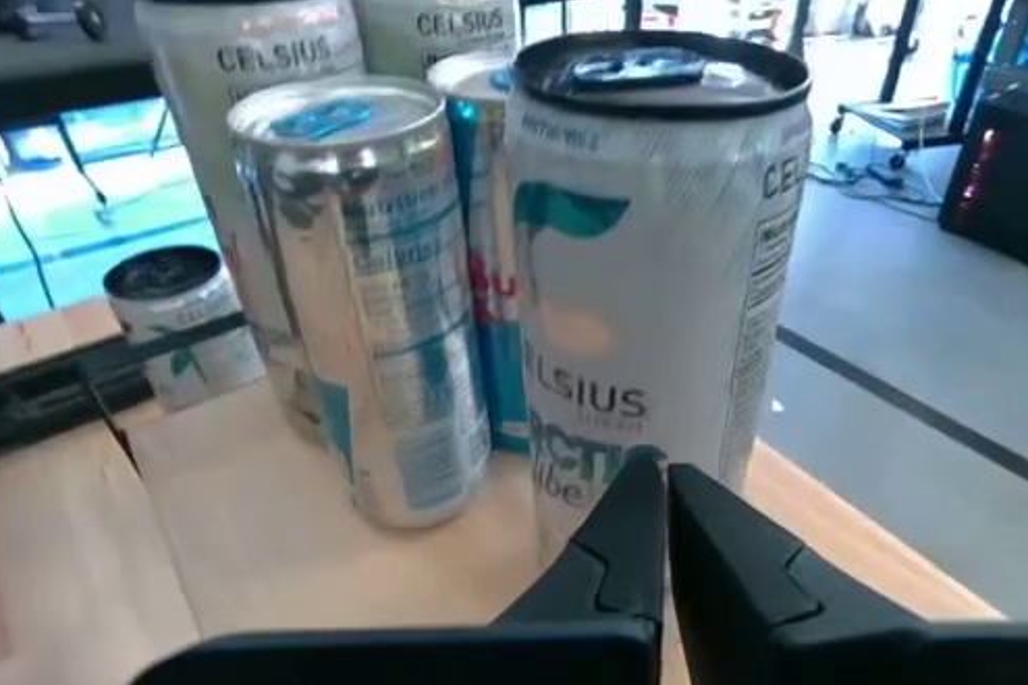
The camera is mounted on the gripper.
Coming at the white can at (659,117) from the same side as the silver can at (345,162): is that the right or left in the camera image? -> left
If the pale can at (235,44) had been mistakenly moved to exactly where the white can at (659,117) is, which way would it need to go back in the image, right or left? -> left
Suppose a leash fixed at the camera lets a toy go as far as the white can at (659,117) at most. Could the toy get to the silver can at (345,162)? -> no
Suppose the right side of the image were blacked out. Would the pale can at (235,44) be hidden? -> no
